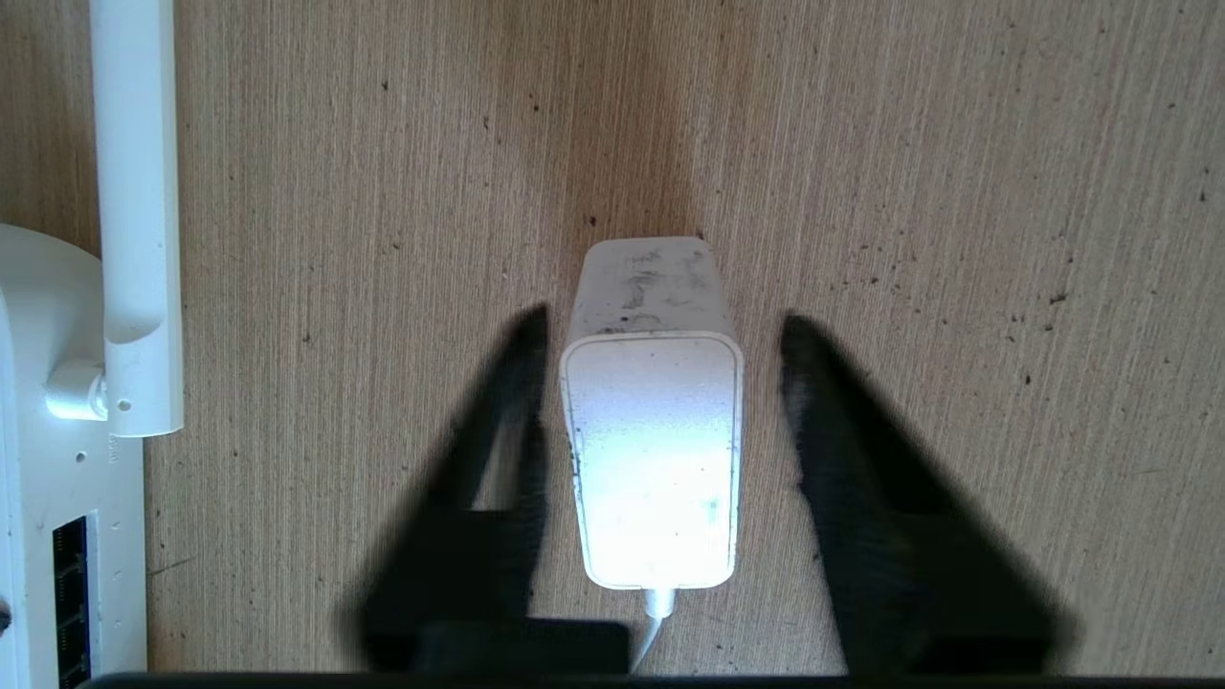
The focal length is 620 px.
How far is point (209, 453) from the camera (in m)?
0.164
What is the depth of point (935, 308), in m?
0.146
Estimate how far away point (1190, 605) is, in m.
0.157
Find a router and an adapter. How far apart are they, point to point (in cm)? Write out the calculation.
Router: pixel (58, 477), depth ≈ 14.0 cm
Adapter: pixel (657, 449), depth ≈ 9.8 cm
Difference across the image ≈ 13.3 cm
Depth difference = 14.0 - 9.8 = 4.2 cm
Total distance = sqrt(difference across the image^2 + depth difference^2) = sqrt(13.3^2 + 4.2^2) = 13.9 cm
